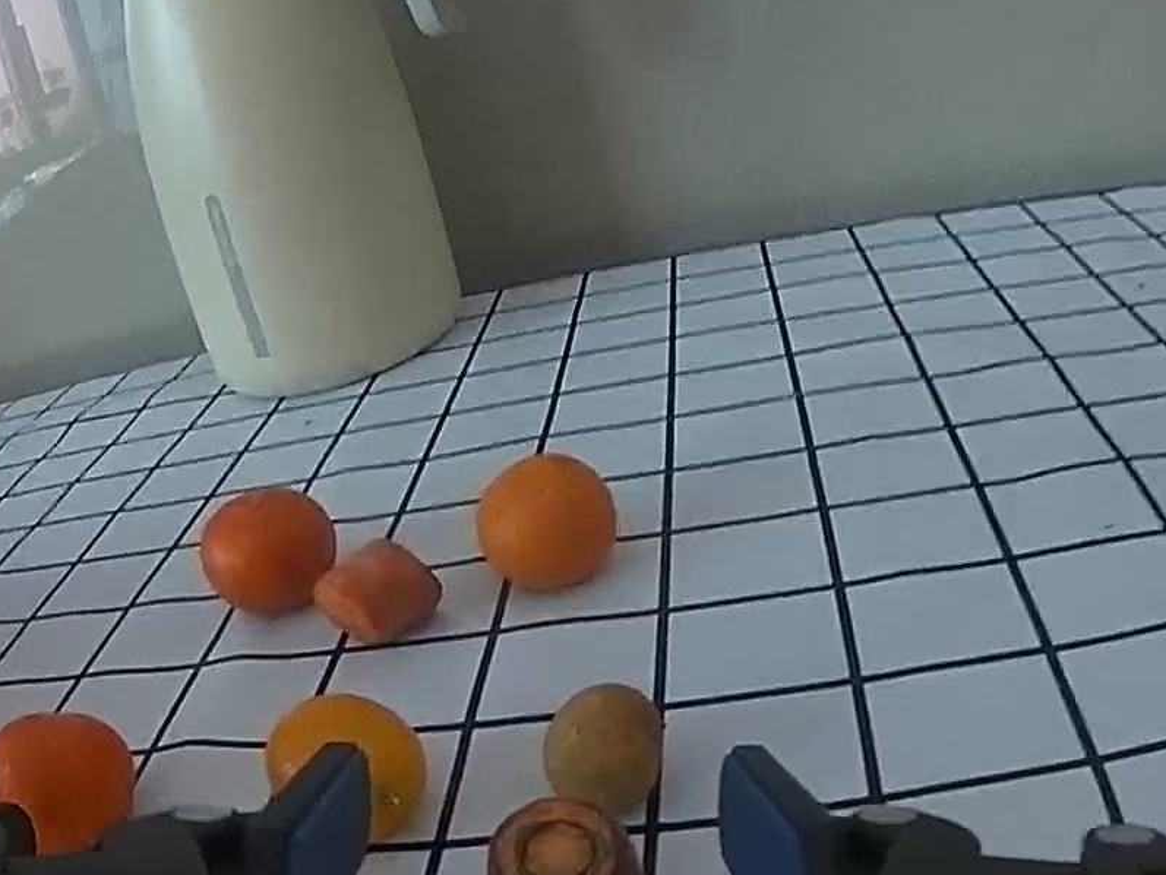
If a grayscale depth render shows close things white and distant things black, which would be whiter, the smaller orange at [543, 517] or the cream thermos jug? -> The smaller orange.
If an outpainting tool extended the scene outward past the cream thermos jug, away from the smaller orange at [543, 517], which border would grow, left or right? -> Left.
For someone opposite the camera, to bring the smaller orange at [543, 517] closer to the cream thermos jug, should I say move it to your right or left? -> Right.
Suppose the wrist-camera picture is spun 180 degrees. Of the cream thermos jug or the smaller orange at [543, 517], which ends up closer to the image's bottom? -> The cream thermos jug.
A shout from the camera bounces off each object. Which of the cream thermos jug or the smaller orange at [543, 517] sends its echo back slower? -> The cream thermos jug.
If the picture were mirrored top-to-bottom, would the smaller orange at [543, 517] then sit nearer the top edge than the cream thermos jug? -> Yes.
